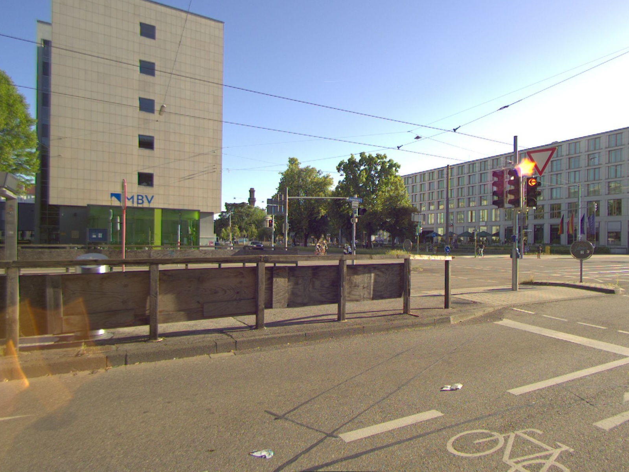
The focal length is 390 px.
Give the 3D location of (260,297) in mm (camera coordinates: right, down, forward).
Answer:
(-800, 892, 5856)

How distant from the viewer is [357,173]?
6442 centimetres

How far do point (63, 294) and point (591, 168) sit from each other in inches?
3645

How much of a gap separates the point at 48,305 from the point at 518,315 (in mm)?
7619

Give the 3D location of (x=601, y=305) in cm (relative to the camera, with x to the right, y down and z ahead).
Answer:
(657, 153, 844)

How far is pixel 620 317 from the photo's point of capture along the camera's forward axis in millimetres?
7286

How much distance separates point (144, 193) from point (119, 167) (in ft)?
16.9

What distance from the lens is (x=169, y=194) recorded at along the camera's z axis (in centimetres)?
3780

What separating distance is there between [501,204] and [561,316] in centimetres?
440

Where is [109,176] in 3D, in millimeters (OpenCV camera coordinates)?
(-18095, -5062, 35607)

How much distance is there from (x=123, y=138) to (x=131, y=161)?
208 cm

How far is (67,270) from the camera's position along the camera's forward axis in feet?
15.7

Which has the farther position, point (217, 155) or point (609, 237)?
point (609, 237)

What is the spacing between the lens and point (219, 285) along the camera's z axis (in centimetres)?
562

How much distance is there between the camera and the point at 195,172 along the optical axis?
127 feet

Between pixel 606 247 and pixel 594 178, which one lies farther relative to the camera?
pixel 594 178

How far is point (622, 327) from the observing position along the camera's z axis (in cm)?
644

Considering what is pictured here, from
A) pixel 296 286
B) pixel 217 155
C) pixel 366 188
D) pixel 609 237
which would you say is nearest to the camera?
pixel 296 286

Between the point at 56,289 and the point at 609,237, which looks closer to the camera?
the point at 56,289

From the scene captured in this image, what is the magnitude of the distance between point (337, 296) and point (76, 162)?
1398 inches

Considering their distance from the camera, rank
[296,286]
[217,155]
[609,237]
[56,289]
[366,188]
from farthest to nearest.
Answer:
[609,237] > [366,188] > [217,155] > [296,286] > [56,289]

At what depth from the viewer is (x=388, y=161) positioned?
6783 cm

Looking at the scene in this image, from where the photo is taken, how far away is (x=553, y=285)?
11402 mm
